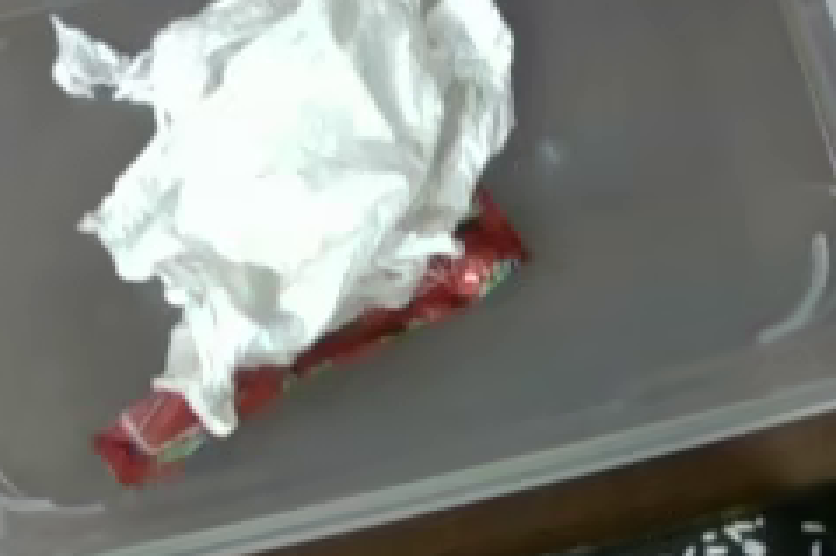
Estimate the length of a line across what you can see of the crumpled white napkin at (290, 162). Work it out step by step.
Physical span ≈ 13.3 cm
Opposite edges: (102, 243), (513, 67)
Apparent span = √((513 - 102)² + (243 - 67)²) = 447 px
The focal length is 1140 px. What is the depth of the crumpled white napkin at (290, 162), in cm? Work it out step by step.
Depth = focal length · physical span / apparent span = 1140 · 13.3 / 447 = 33.9 cm
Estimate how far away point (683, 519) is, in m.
0.333
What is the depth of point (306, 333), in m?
0.300
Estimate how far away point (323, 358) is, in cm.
32.3
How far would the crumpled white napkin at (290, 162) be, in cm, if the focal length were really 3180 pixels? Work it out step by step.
Depth = focal length · physical span / apparent span = 3180 · 13.3 / 447 = 94.6 cm
